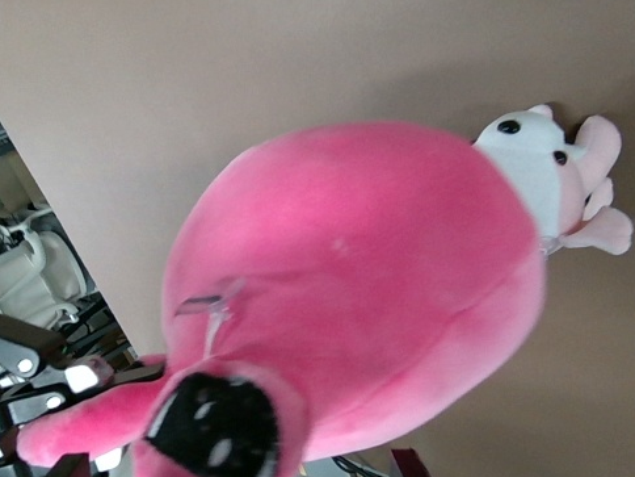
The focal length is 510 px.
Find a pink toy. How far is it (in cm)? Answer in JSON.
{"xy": [354, 277], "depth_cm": 17.2}
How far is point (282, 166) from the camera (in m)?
0.193
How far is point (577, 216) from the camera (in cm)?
37.0
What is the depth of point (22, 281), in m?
2.241
